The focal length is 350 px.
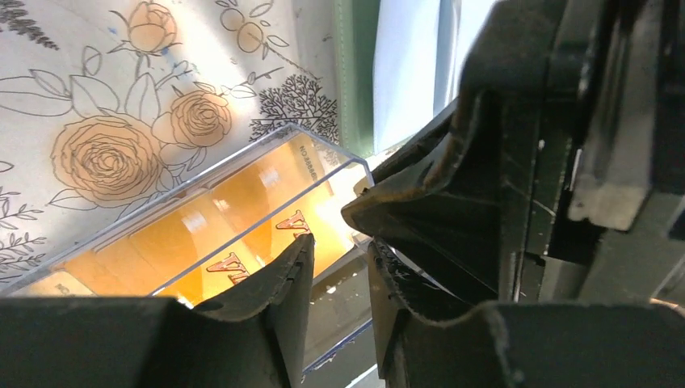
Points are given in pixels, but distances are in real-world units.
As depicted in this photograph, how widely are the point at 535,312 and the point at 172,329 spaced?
0.124ft

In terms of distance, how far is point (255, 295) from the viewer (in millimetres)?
81

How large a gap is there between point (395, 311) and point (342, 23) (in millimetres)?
130

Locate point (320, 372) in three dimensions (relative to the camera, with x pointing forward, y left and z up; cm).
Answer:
(28.5, 2.0, -14.4)

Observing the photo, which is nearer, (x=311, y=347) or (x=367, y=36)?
(x=367, y=36)

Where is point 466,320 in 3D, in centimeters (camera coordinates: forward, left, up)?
(4.0, -1.4, -1.4)

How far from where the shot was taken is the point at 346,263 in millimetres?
249

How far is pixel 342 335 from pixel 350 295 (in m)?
0.040

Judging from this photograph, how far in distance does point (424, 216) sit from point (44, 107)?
145 mm

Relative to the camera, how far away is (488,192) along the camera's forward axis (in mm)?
83

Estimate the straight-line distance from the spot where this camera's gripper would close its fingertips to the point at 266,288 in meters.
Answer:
0.066

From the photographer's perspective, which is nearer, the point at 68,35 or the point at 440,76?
the point at 68,35

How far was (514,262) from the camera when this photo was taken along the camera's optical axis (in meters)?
0.087

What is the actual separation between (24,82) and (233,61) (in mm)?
74

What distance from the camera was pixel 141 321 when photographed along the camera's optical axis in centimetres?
3.3

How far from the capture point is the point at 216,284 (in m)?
0.175

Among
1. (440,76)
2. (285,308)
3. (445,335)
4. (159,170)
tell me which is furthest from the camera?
(440,76)

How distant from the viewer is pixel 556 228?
0.251ft

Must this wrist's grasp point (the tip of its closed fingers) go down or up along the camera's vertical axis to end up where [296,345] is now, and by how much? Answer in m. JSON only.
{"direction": "down", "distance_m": 0.027}

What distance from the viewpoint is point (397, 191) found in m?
0.112

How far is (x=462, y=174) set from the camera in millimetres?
83

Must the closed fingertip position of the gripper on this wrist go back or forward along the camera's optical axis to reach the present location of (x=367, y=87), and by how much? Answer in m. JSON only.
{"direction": "forward", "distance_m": 0.030}

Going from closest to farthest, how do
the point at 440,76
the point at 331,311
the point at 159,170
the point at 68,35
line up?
1. the point at 68,35
2. the point at 159,170
3. the point at 440,76
4. the point at 331,311

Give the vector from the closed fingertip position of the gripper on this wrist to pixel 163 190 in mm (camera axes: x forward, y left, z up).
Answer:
(13, 83, 22)

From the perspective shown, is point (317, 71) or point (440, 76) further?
point (440, 76)

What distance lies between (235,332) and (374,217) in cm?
9.8

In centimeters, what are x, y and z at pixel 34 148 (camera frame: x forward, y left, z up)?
(13.1, 11.8, 1.9)
